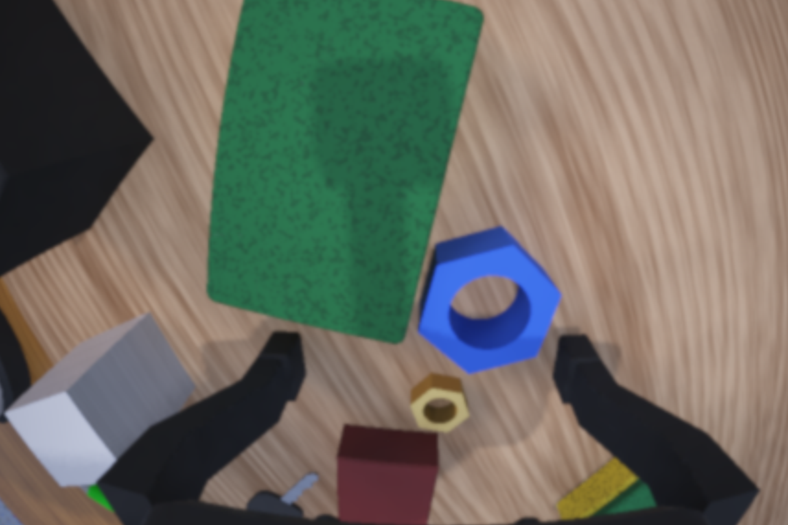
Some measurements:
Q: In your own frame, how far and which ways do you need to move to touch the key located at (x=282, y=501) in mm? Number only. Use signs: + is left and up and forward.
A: [71, -90, 1]
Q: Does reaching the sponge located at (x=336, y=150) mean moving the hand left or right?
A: left
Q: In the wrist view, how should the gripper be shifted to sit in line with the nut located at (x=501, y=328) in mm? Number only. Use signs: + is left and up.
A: [-24, 14]
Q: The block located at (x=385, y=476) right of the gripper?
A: no
